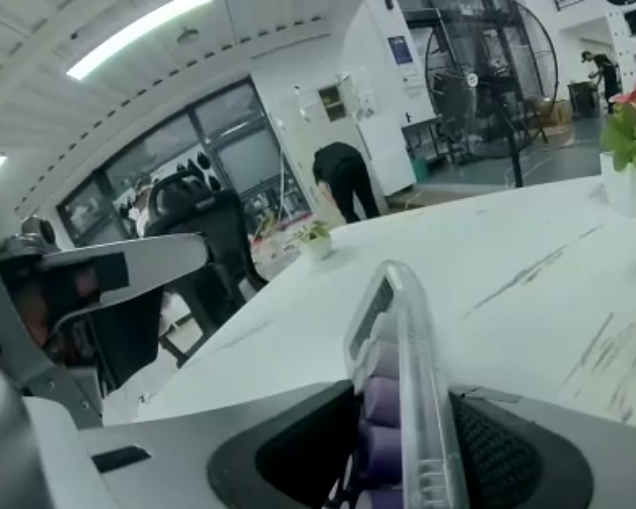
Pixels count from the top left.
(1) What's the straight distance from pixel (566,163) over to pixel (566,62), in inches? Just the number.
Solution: 202.8
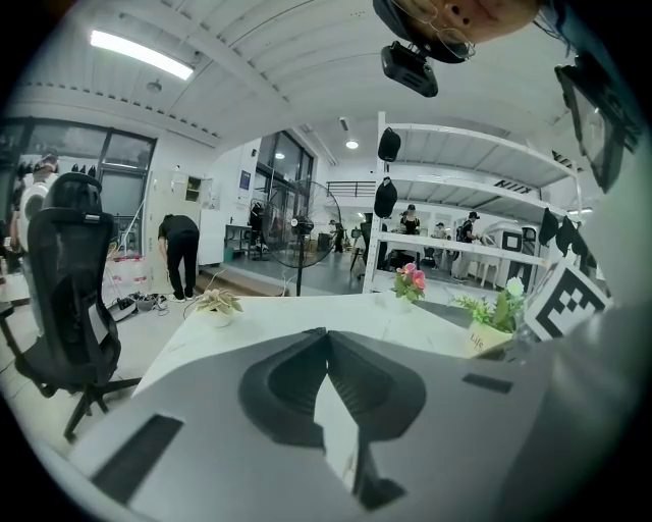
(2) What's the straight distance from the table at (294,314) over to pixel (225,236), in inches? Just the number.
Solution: 133.5
